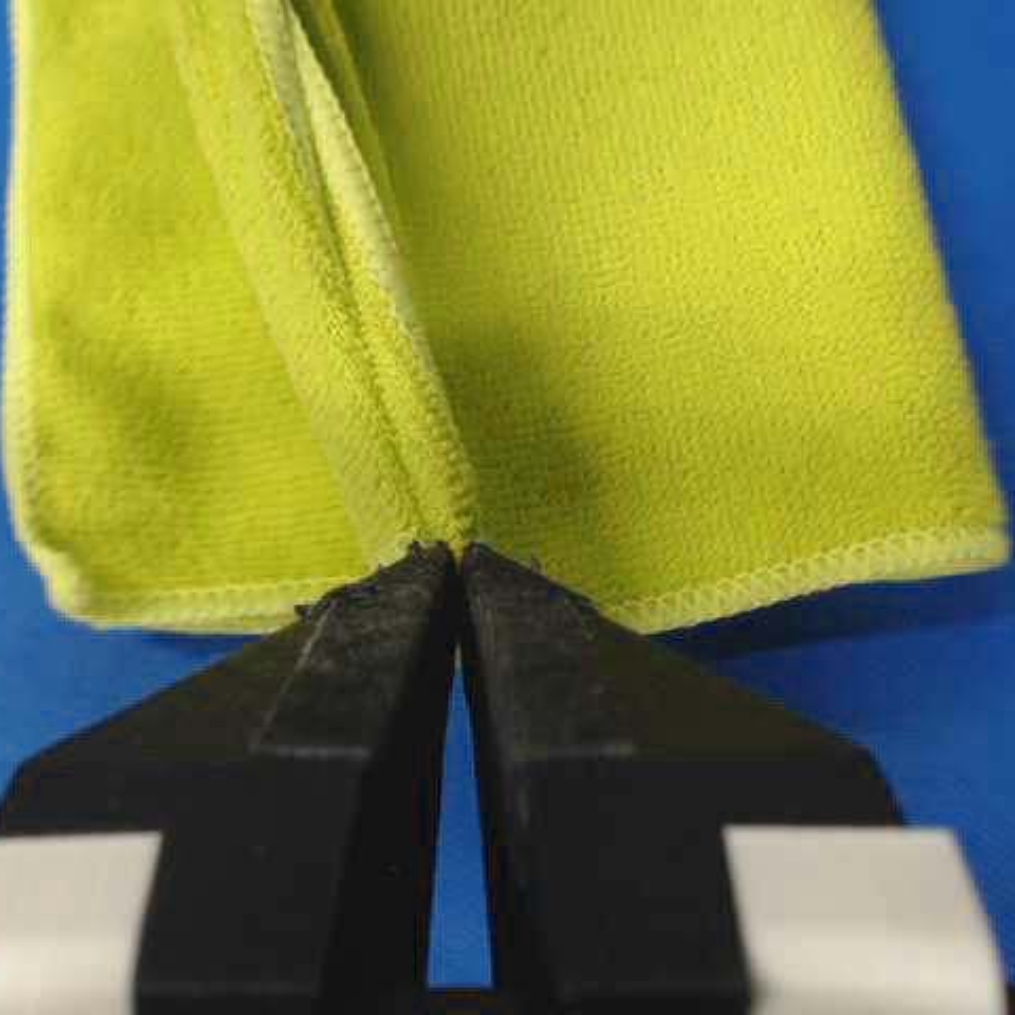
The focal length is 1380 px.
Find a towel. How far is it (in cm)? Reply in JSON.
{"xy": [567, 284], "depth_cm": 22.4}
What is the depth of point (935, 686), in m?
0.218
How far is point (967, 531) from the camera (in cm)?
20.9
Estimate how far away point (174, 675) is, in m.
0.222
